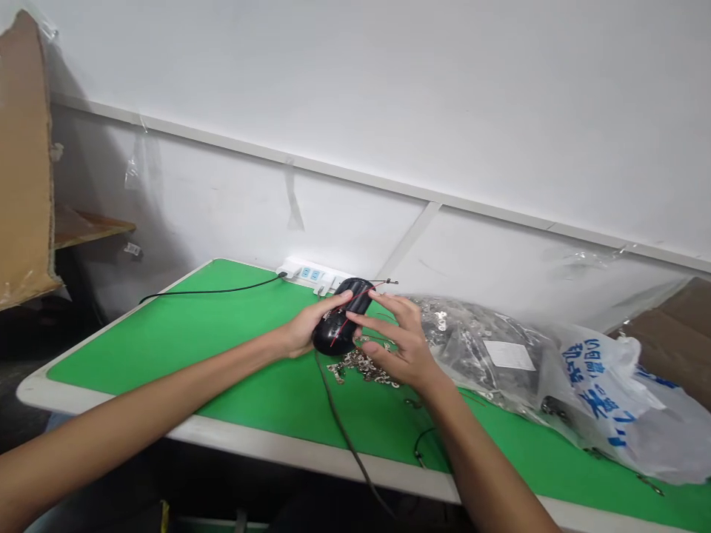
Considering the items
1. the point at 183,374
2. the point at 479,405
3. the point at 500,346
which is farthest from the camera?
the point at 500,346

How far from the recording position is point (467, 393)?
42.2 cm

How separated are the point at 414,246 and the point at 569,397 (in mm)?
395

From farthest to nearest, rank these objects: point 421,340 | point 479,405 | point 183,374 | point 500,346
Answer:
point 500,346 → point 479,405 → point 421,340 → point 183,374

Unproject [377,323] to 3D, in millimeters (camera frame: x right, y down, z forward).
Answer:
(26, 98, 304)

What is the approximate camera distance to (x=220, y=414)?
26.1 cm

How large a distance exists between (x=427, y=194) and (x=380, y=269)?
0.778 feet

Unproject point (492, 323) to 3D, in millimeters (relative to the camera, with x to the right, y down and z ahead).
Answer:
(286, 161, 532)

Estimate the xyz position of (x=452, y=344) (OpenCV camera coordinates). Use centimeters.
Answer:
(17.8, 19.4, 46.0)

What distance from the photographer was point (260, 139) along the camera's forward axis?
40.2 centimetres

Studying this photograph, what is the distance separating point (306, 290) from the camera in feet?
1.687

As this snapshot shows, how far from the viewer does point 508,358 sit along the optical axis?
46.6cm

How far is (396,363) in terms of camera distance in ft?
0.930

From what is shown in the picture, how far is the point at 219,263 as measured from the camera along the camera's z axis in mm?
519

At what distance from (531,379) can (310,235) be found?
570 mm

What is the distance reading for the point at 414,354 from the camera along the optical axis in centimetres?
29.3

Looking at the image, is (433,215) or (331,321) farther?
(433,215)

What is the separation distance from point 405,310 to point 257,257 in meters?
0.427

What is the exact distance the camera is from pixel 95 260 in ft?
1.999

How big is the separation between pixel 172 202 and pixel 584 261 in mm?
930

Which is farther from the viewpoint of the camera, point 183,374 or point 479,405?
point 479,405

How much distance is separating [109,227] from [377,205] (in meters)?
0.606

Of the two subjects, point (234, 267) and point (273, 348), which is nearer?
point (273, 348)
